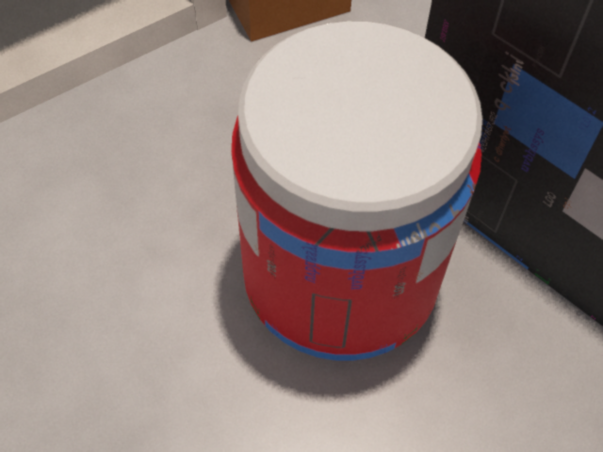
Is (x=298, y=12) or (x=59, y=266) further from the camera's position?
(x=298, y=12)

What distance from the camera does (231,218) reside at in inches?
14.45

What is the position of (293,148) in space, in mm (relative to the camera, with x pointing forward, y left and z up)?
(247, 2, 23)

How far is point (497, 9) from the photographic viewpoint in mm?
271

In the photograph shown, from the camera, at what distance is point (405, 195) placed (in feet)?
0.78

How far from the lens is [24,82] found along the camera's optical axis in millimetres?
384

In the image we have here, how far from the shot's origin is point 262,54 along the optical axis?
419mm

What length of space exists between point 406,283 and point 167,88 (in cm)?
18.6

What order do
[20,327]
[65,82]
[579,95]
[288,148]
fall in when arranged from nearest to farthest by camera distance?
[288,148]
[579,95]
[20,327]
[65,82]

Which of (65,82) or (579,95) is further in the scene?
(65,82)

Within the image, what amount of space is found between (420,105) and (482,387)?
12.9cm

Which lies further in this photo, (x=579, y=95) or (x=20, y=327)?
(x=20, y=327)

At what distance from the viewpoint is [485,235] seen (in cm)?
36.1

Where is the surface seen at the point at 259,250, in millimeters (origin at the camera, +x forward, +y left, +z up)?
(282, 14, -9)

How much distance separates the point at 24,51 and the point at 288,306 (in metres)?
0.20

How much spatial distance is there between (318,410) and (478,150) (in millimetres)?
121

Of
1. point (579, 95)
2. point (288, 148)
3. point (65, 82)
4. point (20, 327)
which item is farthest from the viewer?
point (65, 82)

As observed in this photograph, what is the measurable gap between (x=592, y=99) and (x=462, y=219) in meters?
0.06

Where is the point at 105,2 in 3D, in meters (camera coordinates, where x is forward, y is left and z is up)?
(0.412, 0.098, 0.112)

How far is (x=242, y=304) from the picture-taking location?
34.5 centimetres

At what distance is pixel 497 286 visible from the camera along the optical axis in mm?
351

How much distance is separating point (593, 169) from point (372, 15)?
18.6 centimetres

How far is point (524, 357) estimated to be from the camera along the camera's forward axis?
0.33 m
